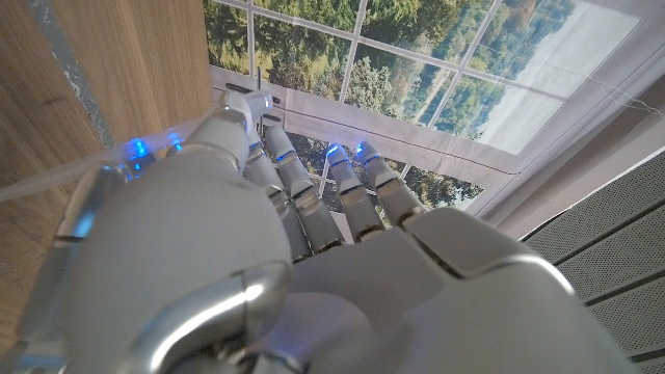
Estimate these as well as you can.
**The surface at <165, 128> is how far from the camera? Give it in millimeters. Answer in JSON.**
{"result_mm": 413}

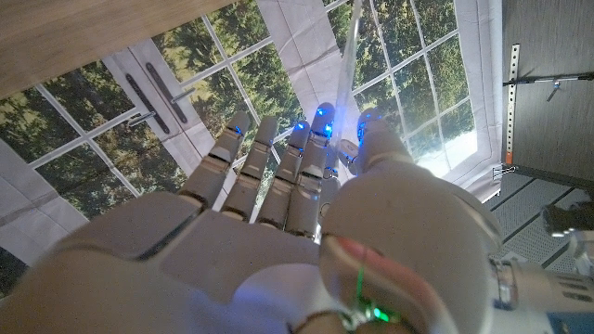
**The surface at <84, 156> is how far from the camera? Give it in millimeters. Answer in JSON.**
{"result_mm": 437}

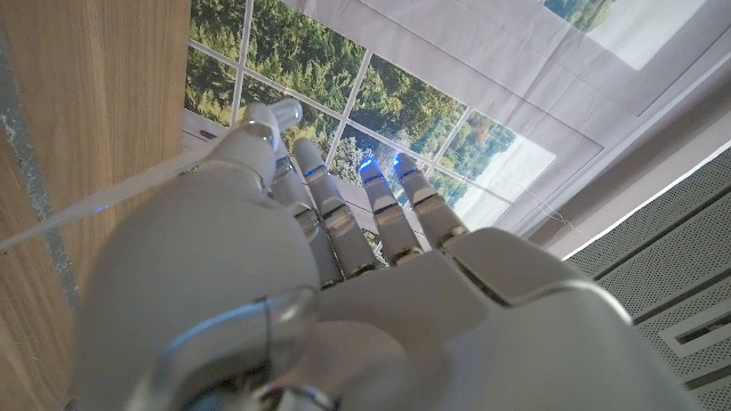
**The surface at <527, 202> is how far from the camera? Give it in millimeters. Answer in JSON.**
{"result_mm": 535}

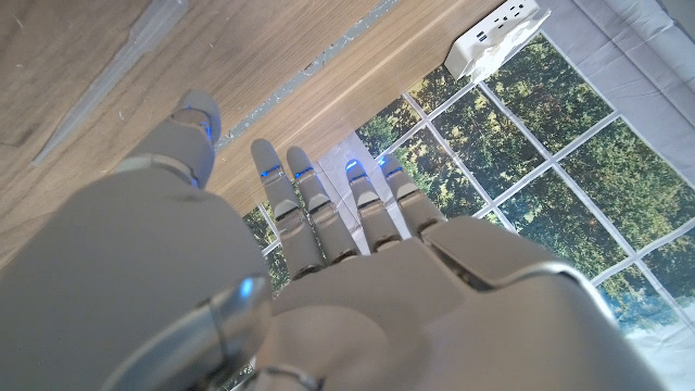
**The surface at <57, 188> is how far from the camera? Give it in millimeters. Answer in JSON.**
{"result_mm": 196}

